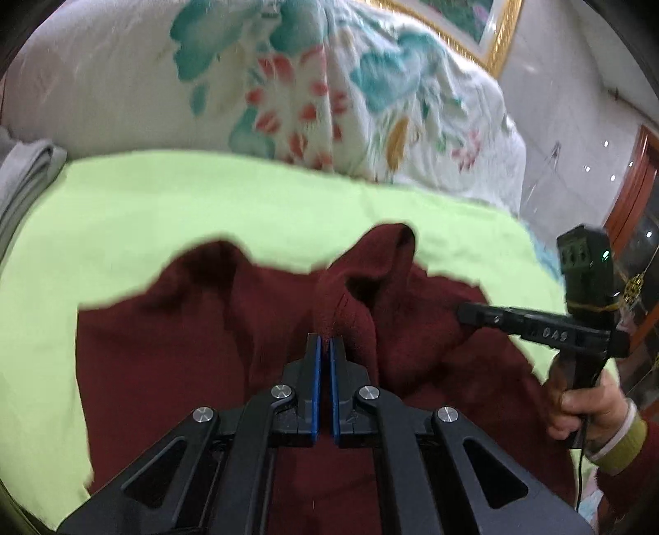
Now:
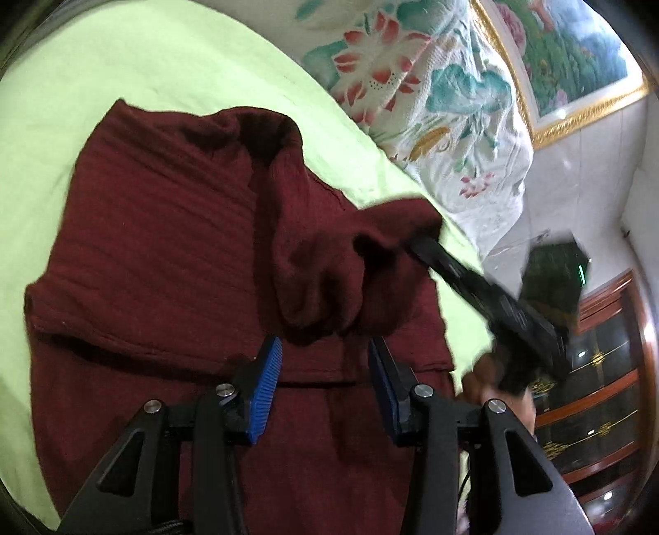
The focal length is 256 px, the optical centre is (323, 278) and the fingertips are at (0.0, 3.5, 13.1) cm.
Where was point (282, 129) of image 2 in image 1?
[224, 251]
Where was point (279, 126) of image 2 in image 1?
[220, 252]
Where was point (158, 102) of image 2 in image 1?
[115, 281]
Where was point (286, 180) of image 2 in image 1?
[247, 303]
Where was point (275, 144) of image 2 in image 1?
[229, 266]
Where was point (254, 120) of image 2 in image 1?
[197, 258]
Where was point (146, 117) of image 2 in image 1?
[106, 315]
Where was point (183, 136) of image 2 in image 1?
[144, 313]
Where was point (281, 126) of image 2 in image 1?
[222, 250]
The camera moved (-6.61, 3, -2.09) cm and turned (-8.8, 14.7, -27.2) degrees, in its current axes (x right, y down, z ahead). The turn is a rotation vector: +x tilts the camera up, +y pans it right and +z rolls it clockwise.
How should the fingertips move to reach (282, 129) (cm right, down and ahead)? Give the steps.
In image 1: (224, 251)
Lens distortion: large, but it has little effect on this depth
Without the rotation = (224, 251) rotated by (8.8, -14.7, 27.2) degrees = (174, 136)
Disparity in x = 174 - 282 = -108 px
Pixels from centre = 174 - 323 = -149 px
Depth = (focal length · move right - pixels from centre · move ahead) / disparity = (256 · (-6.61) - (-149) · (-2.09)) / (-108) = (-1692.16 - 311.41) / (-108) = -2003.57 / (-108) = 18.6 cm
Right of the camera ≈ -3.4 cm
Down from the camera ≈ -12.5 cm
Offset = (right, down, depth) - fingertips = (-3.4, -12.5, 18.6) - (0.0, 3.5, 13.1) = (-3.4, -16.0, 5.5) cm
Between the fingers? no
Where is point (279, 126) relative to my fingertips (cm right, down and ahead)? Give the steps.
In image 1: (220, 252)
Lens distortion: large, but it has little effect on this depth
Without the rotation = (220, 252) rotated by (8.8, -14.7, 27.2) degrees = (168, 135)
Disparity in x = 168 - 279 = -111 px
Pixels from centre = 168 - 323 = -155 px
Depth = (focal length · move right - pixels from centre · move ahead) / disparity = (256 · (-6.61) - (-155) · (-2.09)) / (-111) = (-1692.16 - 323.95) / (-111) = -2016.11 / (-111) = 18.2 cm
Right of the camera ≈ -3.6 cm
Down from the camera ≈ -12.5 cm
Offset = (right, down, depth) - fingertips = (-3.6, -12.5, 18.2) - (0.0, 3.5, 13.1) = (-3.6, -16.0, 5.1) cm
Between the fingers? no
